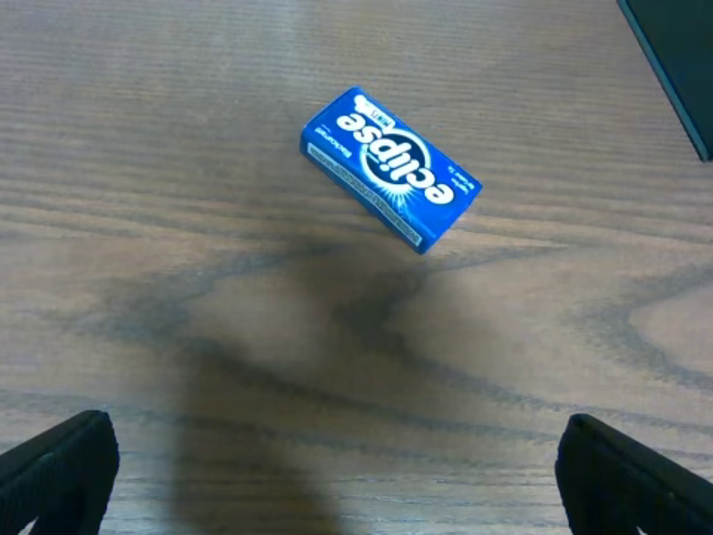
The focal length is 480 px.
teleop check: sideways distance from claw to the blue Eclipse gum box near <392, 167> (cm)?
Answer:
right 2.6 cm
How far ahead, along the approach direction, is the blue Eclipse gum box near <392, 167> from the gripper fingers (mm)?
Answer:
about 136 mm
